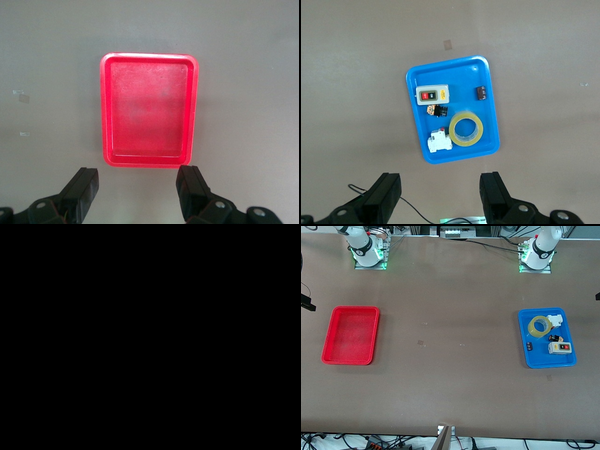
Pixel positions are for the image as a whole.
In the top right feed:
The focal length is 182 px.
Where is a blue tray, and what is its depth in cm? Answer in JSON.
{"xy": [462, 74], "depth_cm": 59.6}
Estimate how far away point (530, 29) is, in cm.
57.2
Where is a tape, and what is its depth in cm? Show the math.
Location: (466, 129)
Edge pixels: (466, 111), (466, 146)
Size in pixels = 146 − 111 = 35 px
Real size ≈ 11.7 cm
Depth = focal length × real size ÷ size in pixels = 182 × 11.7 ÷ 35 = 60.8 cm
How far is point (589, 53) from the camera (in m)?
0.589
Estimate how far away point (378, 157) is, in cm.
64.7
